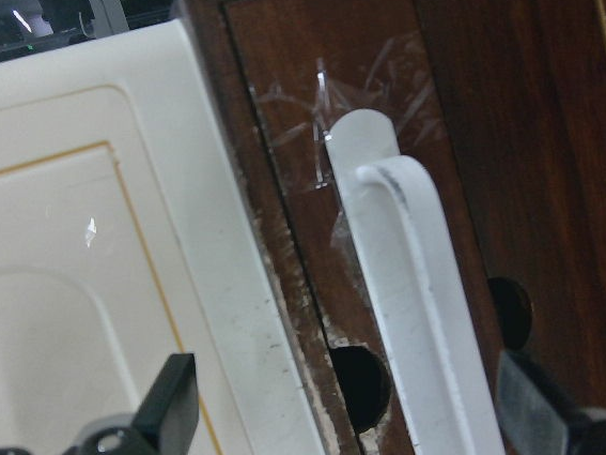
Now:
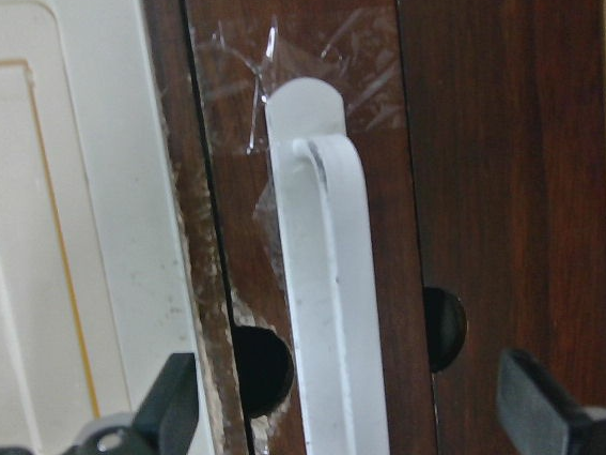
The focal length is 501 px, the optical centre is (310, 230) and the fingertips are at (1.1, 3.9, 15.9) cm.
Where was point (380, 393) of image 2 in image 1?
[484, 384]
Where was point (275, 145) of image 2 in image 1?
[341, 176]
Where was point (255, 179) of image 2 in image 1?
[328, 210]
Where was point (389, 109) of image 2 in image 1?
[431, 123]
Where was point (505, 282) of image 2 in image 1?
[557, 259]
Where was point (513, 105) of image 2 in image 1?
[535, 97]
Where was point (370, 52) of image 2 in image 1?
[406, 75]
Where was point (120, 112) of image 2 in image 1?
[198, 172]
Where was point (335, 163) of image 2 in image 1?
[409, 183]
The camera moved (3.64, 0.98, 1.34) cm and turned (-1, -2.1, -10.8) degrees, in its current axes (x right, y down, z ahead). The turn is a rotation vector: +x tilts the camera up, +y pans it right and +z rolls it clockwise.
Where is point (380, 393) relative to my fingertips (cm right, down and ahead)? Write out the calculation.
In image 1: (484, 384)
Lens distortion: small
With the camera's turn undone = (484, 384) rotated by (1, 2.1, 10.8) degrees = (472, 408)
Parallax in x = 472 - 380 = 92 px
Pixels from centre = 472 - 310 = 162 px
Depth = (focal length · move right - pixels from centre · move ahead) / parallax = (501 · 3.64 - 162 · 1.34) / 92 = (1823.64 - 217.08) / 92 = 1606.56 / 92 = 17.5 cm
Right of the camera = (x - centre x) · depth / focal length = (380 - 310) · 17.5 / 501 = 2.4 cm
Down from the camera = (y - centre y) · depth / focal length = (393 - 230) · 17.5 / 501 = 5.7 cm
From the fingertips = (right, down, depth) - fingertips = (2.4, 5.7, 17.5) - (1.1, 3.9, 15.9) = (1.3, 1.8, 1.6) cm
Between the fingers? no
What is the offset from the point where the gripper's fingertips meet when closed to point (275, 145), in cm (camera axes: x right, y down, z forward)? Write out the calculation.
In image 1: (341, 176)
Lens distortion: small
With the camera's turn undone = (341, 176) rotated by (1, 2.1, 10.8) degrees = (370, 176)
Parallax in x = 370 - 275 = 95 px
Pixels from centre = 370 - 310 = 60 px
Depth = (focal length · move right - pixels from centre · move ahead) / parallax = (501 · 3.64 - 60 · 1.34) / 95 = (1823.64 - 80.4) / 95 = 1743.24 / 95 = 18.3 cm
Right of the camera = (x - centre x) · depth / focal length = (275 - 310) · 18.3 / 501 = -1.3 cm
Down from the camera = (y - centre y) · depth / focal length = (145 - 230) · 18.3 / 501 = -3.1 cm
From the fingertips = (right, down, depth) - fingertips = (-1.3, -3.1, 18.3) - (1.1, 3.9, 15.9) = (-2.4, -7.0, 2.4) cm
Between the fingers? no
